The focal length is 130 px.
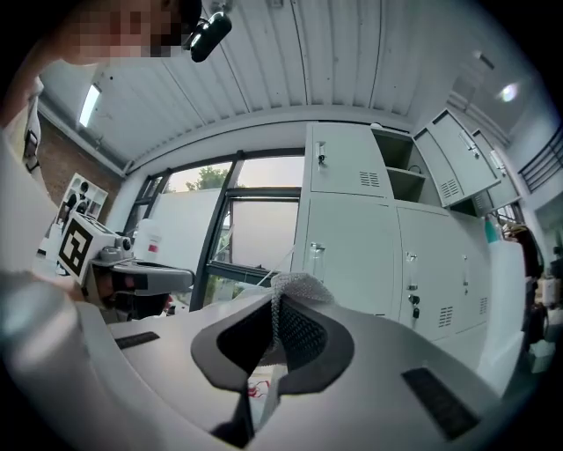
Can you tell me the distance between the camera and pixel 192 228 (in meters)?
1.44

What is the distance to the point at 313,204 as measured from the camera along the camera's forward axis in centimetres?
41.1

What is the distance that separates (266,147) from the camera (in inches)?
63.89

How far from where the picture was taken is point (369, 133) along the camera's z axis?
1.582 ft

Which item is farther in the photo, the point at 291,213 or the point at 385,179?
the point at 291,213

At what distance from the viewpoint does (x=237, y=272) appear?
1097 millimetres

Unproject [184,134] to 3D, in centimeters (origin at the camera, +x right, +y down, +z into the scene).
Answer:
(-160.6, -160.0, 165.8)

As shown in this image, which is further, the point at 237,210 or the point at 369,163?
the point at 237,210

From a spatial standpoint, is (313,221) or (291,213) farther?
(291,213)

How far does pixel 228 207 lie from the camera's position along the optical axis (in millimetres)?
1466

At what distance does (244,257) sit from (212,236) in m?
0.39

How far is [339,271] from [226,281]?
3.691 feet

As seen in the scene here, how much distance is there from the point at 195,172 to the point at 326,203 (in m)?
2.31

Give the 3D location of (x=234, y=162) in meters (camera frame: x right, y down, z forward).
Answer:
(-0.603, -0.889, 1.604)

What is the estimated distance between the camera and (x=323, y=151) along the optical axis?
483 millimetres

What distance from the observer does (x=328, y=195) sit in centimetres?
41.2

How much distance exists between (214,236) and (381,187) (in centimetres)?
138.1

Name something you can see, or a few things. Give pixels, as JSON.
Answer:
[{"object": "grey mesh cloth", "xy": [295, 286]}]
